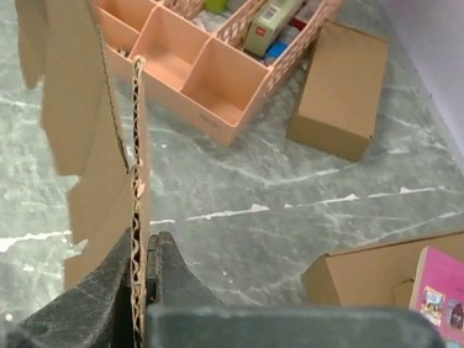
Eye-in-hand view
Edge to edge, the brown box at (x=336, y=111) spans 93 millimetres.
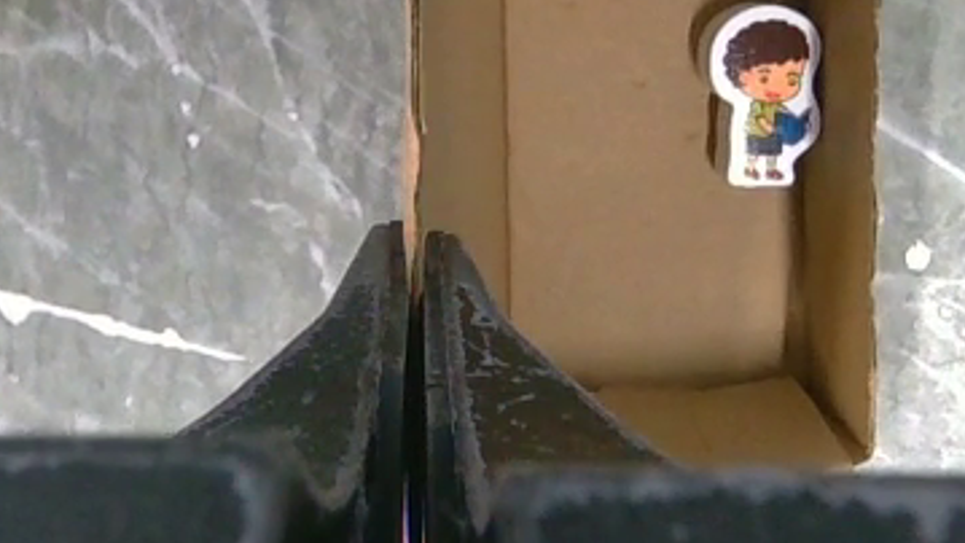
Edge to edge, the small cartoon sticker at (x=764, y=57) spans 25 millimetres.
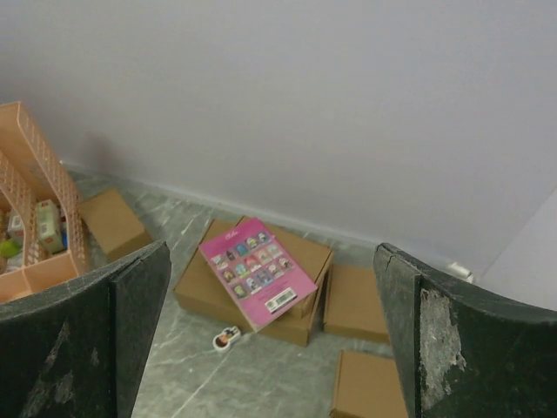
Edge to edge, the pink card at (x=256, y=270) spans 127 millimetres.
